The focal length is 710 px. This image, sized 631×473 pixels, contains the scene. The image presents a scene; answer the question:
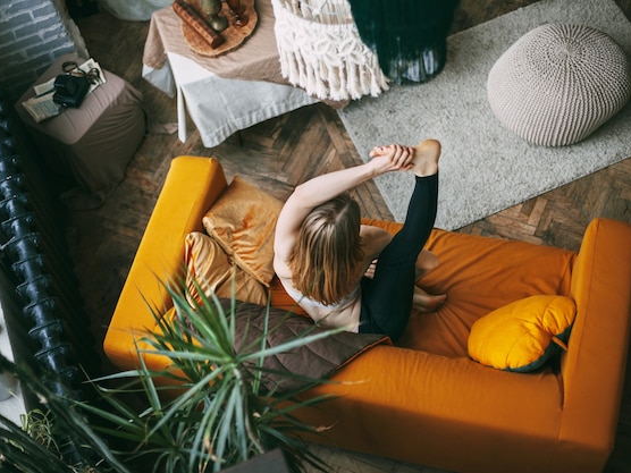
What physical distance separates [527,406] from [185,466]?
34.0 inches

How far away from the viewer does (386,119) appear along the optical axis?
3.20 m

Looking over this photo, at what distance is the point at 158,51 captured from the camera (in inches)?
119

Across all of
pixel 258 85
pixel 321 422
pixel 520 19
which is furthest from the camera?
pixel 520 19

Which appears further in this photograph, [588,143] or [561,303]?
[588,143]

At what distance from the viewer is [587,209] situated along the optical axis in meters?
2.91

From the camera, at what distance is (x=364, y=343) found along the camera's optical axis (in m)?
1.95

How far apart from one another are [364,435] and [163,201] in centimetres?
97

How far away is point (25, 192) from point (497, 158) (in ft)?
6.14

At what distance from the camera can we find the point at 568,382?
185cm

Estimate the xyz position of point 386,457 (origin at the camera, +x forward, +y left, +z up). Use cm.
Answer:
(246, -24, -76)

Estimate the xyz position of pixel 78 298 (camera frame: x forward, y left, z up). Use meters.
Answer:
(2.74, 0.91, -0.24)

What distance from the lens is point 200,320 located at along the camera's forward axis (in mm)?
1378

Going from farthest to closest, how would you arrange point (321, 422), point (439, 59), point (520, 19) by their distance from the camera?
point (520, 19) > point (321, 422) > point (439, 59)

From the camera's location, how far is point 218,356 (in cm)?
134

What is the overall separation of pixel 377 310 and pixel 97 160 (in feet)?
5.03

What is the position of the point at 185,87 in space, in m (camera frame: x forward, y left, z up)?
(2.85, 0.52, 0.59)

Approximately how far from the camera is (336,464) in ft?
8.15

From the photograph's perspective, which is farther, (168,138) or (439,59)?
(168,138)

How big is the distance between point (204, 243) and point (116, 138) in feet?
3.65

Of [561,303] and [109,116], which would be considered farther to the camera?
[109,116]

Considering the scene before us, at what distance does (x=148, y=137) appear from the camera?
328 cm

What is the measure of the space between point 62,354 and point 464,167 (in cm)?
178
